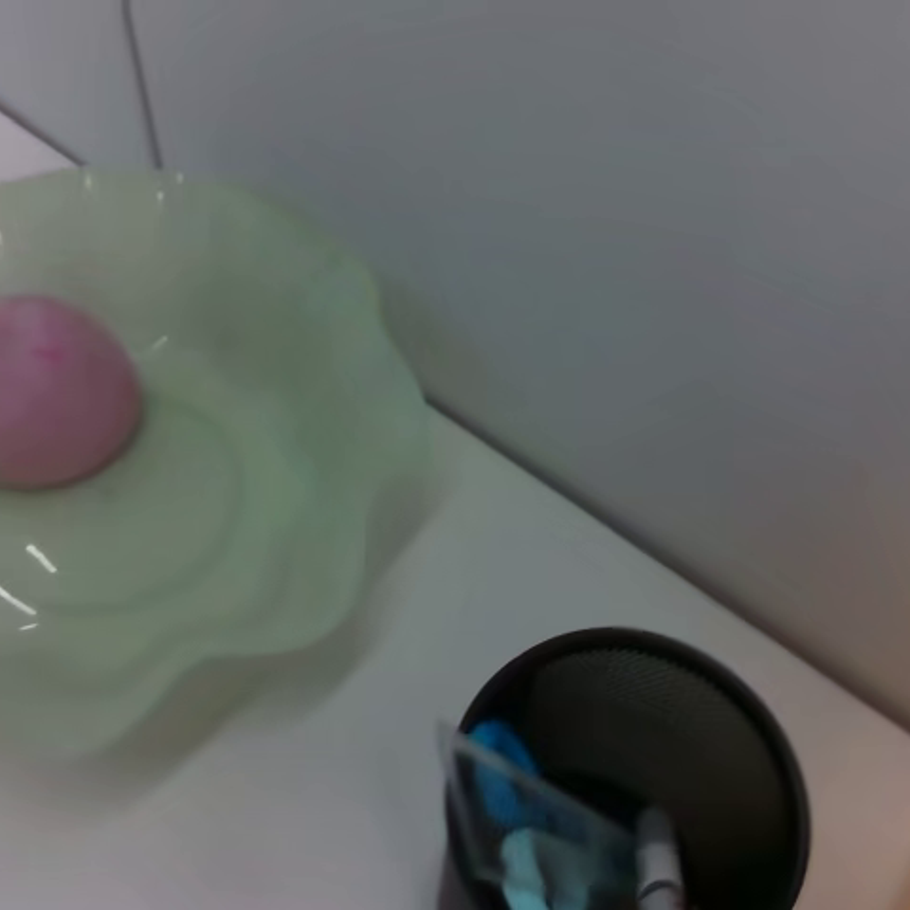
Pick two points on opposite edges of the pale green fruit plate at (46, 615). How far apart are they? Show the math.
Actual size ≈ 19.0 cm
Opposite edges: (154, 175), (154, 704)
Apparent size = 704 - 175 = 529 px
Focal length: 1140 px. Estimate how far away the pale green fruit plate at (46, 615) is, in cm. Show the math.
Distance from the camera = focal length · actual size / apparent size = 1140 · 19.0 / 529 = 40.9 cm
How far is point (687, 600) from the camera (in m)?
0.40
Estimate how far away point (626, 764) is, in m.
0.31
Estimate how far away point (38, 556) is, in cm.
39.0
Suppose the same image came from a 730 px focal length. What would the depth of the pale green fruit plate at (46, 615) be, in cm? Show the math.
Distance from the camera = focal length · actual size / apparent size = 730 · 19.0 / 529 = 26.2 cm
